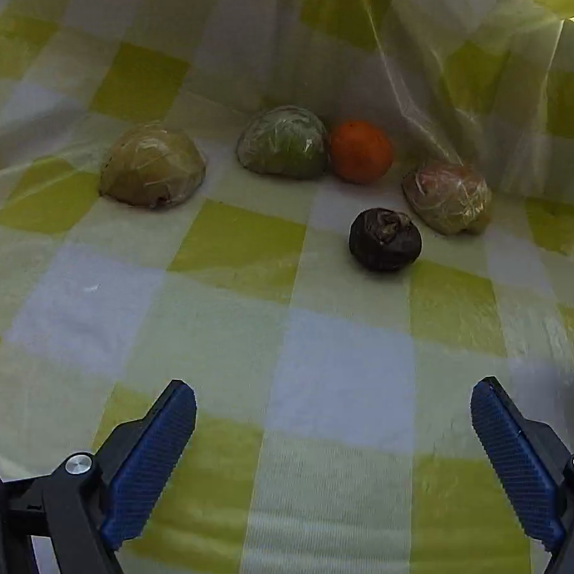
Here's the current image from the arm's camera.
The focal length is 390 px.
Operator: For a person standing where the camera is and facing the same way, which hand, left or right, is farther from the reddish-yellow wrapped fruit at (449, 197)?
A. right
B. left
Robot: B. left
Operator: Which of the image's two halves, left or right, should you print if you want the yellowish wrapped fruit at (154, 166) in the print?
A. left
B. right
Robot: A. left
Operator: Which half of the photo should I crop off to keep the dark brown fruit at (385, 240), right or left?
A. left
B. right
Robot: A. left
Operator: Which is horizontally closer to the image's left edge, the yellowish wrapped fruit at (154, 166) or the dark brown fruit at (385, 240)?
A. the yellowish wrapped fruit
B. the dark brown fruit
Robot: A. the yellowish wrapped fruit
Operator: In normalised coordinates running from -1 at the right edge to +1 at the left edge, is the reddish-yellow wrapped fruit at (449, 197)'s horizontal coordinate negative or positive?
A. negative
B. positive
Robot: A. negative
